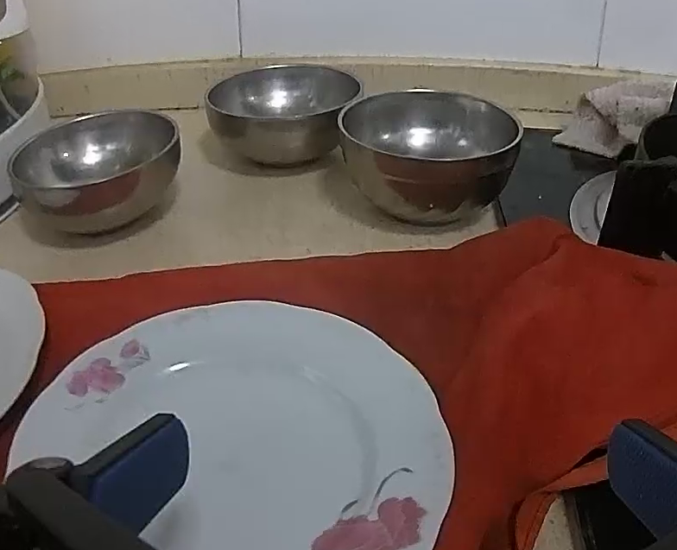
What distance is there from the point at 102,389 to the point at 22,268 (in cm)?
15.1

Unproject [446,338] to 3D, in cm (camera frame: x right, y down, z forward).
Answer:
(5.0, 2.9, 29.3)

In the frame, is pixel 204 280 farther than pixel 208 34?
No

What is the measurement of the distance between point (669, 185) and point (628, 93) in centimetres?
19.6

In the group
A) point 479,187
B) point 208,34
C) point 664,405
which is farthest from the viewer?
point 208,34

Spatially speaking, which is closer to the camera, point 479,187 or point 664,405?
point 664,405

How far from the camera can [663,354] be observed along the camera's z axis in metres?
0.256

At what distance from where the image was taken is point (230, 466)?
9.51 inches

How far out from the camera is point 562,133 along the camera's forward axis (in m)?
0.487

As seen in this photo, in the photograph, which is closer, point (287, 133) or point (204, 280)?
point (204, 280)

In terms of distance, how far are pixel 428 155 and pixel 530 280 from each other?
0.150m

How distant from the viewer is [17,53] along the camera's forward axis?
43.6 cm

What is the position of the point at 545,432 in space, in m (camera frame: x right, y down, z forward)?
(0.078, 0.060, 0.229)

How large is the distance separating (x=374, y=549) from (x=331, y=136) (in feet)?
0.978

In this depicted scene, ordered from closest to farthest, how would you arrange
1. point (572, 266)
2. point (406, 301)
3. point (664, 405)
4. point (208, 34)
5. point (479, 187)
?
point (664, 405) < point (572, 266) < point (406, 301) < point (479, 187) < point (208, 34)

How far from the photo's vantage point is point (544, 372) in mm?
244

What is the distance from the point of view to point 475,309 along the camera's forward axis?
0.298 m

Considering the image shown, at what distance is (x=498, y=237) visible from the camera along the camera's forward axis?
1.059 ft

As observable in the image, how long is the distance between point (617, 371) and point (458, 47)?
0.381 m

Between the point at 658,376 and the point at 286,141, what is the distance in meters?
0.281

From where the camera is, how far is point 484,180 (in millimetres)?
351

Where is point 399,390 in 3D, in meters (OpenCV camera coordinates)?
(0.024, 0.047, 0.258)

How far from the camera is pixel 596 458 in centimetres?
22.4
